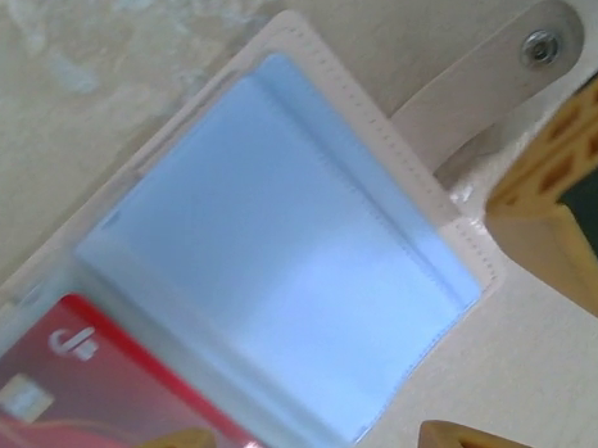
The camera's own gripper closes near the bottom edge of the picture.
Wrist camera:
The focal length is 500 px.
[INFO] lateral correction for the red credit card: 0.059 m to the left.
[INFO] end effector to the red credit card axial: 0.027 m.
